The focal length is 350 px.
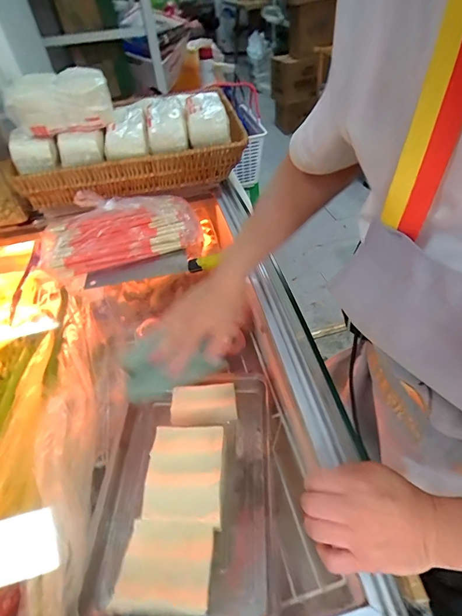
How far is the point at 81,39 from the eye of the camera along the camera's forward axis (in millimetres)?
802

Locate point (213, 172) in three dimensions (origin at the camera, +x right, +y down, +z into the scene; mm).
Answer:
(-33, -253, 648)

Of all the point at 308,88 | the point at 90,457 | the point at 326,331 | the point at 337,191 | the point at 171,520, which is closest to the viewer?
the point at 337,191

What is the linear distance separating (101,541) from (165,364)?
0.335 meters

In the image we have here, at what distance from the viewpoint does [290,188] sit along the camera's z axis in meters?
0.416

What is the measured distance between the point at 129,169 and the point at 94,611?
670 millimetres

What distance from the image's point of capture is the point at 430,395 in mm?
276

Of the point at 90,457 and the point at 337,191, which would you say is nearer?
the point at 337,191

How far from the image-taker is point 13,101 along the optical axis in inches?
20.06

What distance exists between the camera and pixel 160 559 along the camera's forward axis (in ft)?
1.571

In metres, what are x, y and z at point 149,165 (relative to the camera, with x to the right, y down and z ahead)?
(-0.141, -0.247, 0.602)

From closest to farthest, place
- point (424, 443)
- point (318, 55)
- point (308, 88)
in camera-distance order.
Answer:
point (424, 443)
point (318, 55)
point (308, 88)

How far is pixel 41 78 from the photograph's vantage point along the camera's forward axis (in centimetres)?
52.2

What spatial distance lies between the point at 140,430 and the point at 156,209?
0.418 meters

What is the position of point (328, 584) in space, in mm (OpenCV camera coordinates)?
(134, 382, 480)

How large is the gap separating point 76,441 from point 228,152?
56.7 cm

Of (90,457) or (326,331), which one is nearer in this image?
(90,457)

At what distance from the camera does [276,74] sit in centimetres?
223.2

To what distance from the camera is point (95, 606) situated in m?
0.488

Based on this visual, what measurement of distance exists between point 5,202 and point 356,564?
2.533 feet

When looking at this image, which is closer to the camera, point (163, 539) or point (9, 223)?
point (163, 539)

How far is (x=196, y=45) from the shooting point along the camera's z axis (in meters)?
1.403

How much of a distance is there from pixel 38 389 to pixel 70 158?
413 mm
